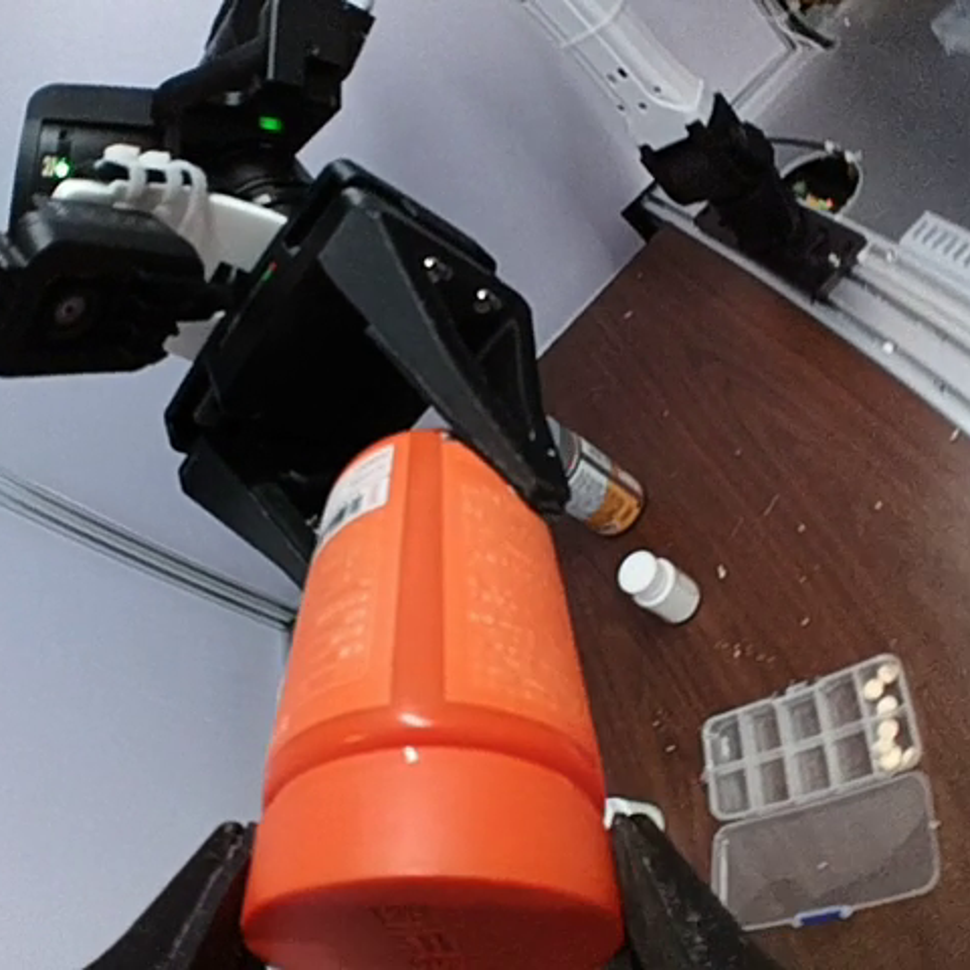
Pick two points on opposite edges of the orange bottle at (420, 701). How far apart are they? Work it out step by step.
Real size: about 4.2 cm
Endpoints: (281, 701), (585, 701)
Size in pixels = 585 - 281 = 304 px
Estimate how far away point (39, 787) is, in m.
0.55
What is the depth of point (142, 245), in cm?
12.8
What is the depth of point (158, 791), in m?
0.64
